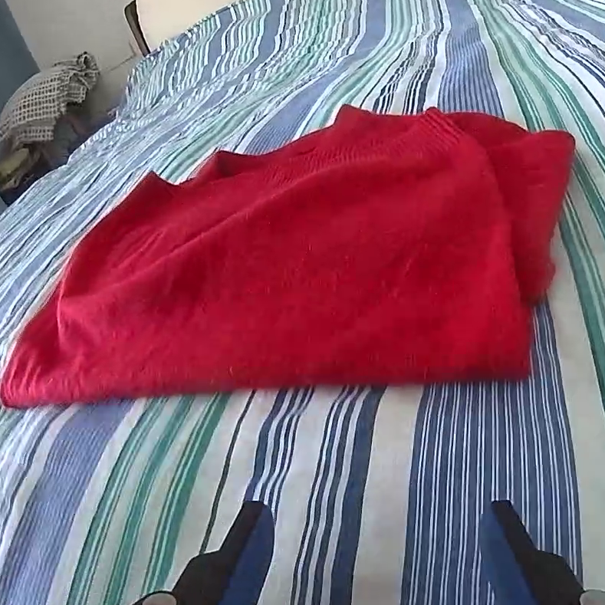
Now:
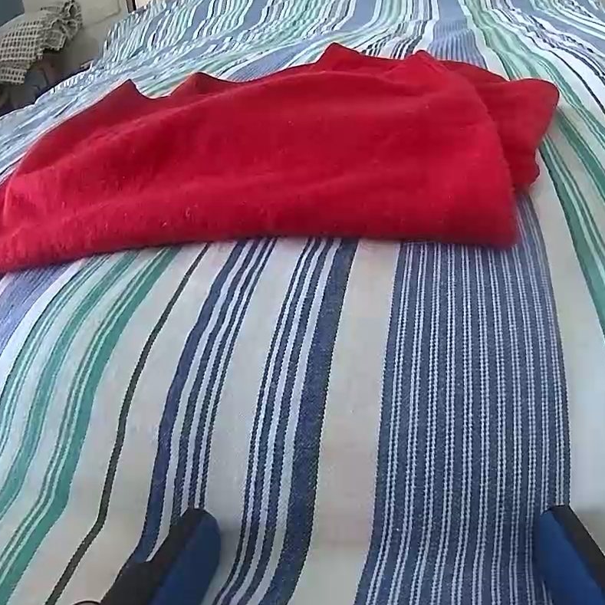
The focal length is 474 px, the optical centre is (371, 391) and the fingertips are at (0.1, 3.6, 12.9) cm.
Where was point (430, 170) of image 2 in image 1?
[447, 304]
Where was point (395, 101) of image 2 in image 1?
[409, 195]
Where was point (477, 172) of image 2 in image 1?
[491, 305]
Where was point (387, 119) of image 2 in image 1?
[402, 233]
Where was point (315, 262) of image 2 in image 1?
[345, 411]
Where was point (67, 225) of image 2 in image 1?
[122, 369]
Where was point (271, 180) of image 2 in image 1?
[300, 327]
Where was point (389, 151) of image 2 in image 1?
[407, 279]
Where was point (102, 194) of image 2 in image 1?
[148, 330]
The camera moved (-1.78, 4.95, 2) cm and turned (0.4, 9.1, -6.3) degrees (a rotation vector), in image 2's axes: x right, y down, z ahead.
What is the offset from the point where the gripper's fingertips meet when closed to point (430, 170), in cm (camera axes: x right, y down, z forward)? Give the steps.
Same point in image 1: (447, 304)
Lens distortion: too large to triangulate
Depth by eye ~ 16.9 cm
Right of the camera ~ 2.3 cm
Down from the camera ~ -8.6 cm
From the fingertips = (right, down, depth) - fingertips = (2.3, -8.6, 16.9) - (0.1, 3.6, 12.9) = (2.2, -12.2, 4.0) cm
Would the fingertips close on that exact spot? no
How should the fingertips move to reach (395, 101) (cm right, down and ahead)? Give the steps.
Same point in image 1: (409, 195)
Lens distortion: too large to triangulate
Depth by eye ~ 20.3 cm
Right of the camera ~ 1.2 cm
Down from the camera ~ -14.4 cm
From the fingertips = (right, down, depth) - fingertips = (1.2, -14.4, 20.3) - (0.1, 3.6, 12.9) = (1.1, -18.0, 7.4) cm
Would the fingertips close on that exact spot? no
